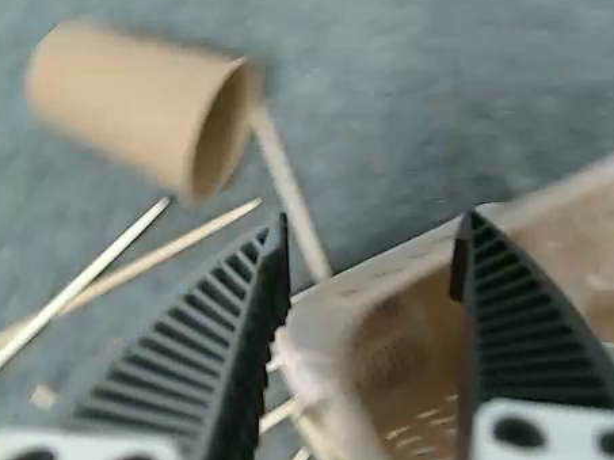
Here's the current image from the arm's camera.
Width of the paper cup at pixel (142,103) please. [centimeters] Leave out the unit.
6.1

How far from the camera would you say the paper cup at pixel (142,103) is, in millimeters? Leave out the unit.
268

